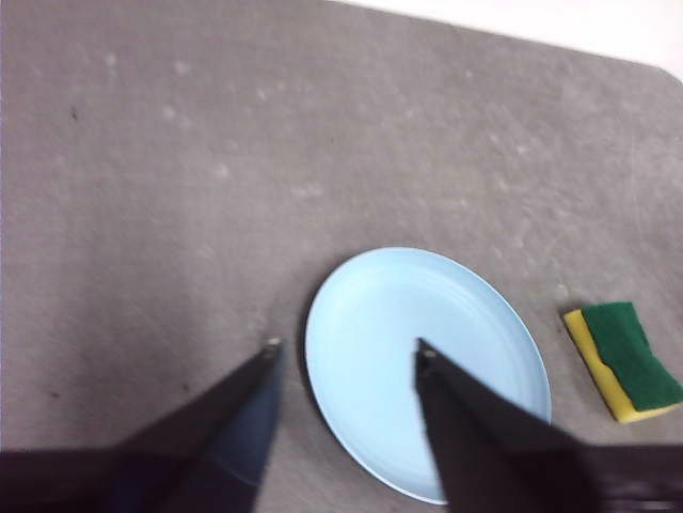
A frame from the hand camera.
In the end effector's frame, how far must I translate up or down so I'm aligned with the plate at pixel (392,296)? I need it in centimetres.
10.4 centimetres down
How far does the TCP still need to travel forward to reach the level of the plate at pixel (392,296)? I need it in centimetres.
26.1 centimetres
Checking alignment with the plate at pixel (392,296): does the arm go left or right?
right
